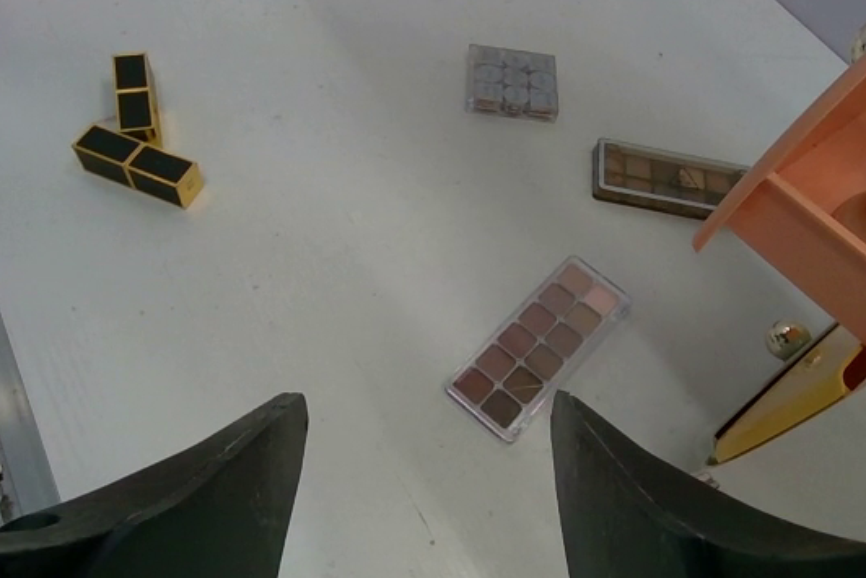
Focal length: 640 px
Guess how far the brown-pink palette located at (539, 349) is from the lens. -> 389 mm
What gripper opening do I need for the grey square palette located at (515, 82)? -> 72 mm
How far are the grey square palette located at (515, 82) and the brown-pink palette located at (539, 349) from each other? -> 228 mm
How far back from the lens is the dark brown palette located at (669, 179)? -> 469 mm
